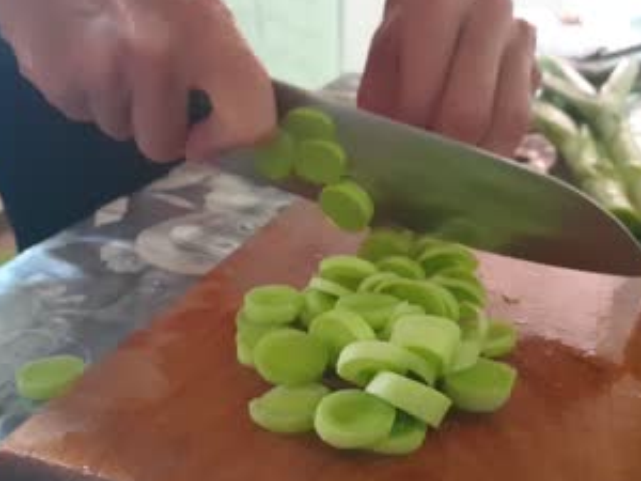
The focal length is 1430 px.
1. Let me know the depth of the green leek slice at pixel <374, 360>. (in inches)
22.2 in.
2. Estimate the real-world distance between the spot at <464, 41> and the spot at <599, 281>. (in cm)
13.6 cm.
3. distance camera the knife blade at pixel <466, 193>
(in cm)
66.4 cm.
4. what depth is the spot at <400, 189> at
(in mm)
674 mm.
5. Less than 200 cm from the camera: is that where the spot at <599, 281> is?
Yep.
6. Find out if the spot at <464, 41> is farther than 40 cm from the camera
Yep.
